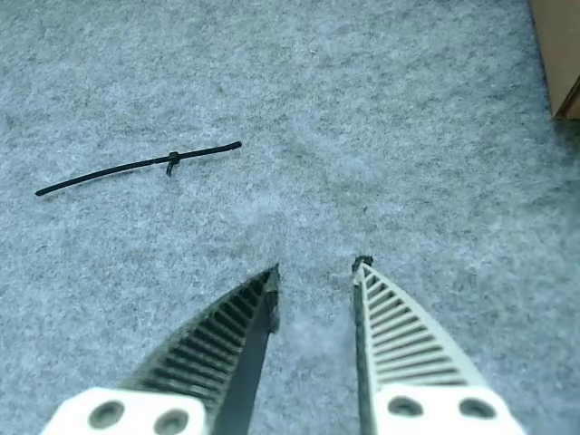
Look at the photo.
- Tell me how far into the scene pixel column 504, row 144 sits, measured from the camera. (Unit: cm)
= 16.8
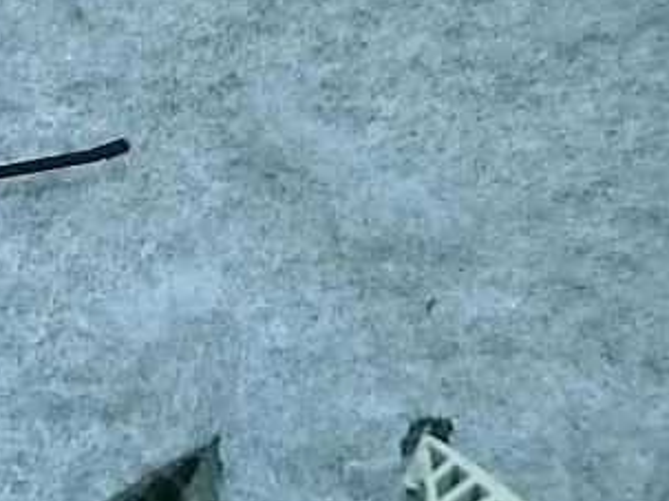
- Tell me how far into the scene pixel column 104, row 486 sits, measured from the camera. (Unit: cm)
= 16.6
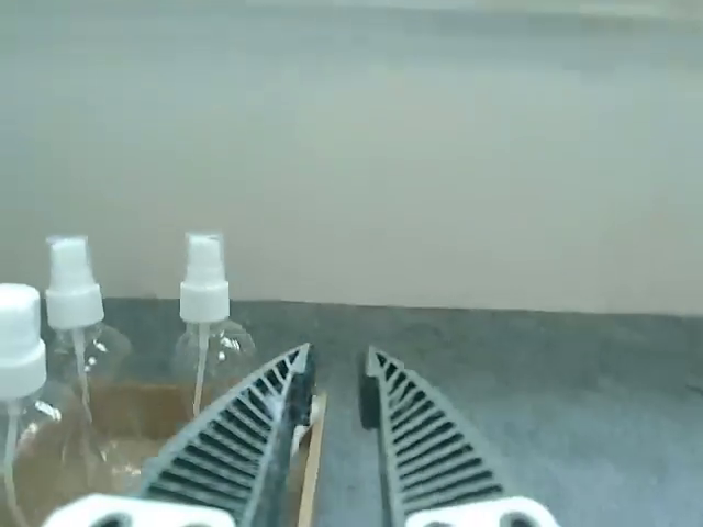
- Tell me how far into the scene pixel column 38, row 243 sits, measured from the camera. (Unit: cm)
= 42.2
